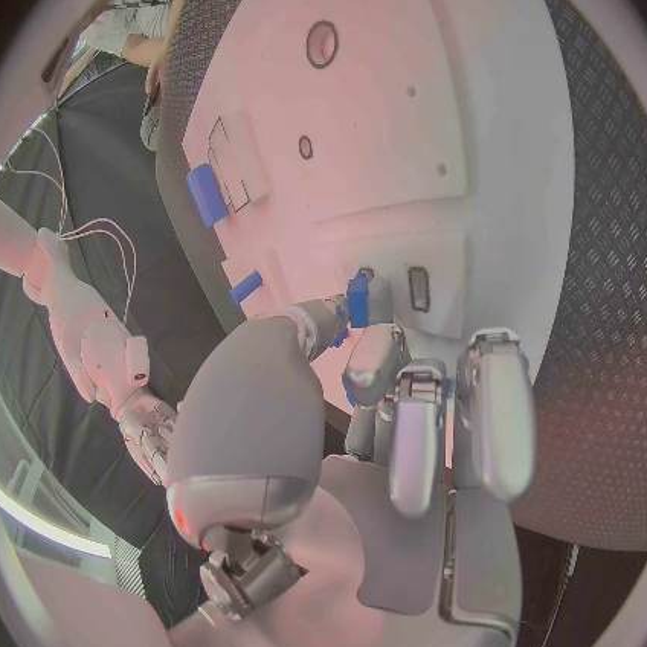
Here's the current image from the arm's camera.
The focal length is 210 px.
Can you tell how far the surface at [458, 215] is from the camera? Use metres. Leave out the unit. 0.082
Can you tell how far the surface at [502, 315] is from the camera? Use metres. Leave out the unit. 0.085
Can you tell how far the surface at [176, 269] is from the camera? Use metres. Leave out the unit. 0.901
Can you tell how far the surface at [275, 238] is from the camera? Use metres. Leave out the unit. 0.192
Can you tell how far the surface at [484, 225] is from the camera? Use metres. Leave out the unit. 0.074
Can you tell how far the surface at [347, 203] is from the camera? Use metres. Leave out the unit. 0.116
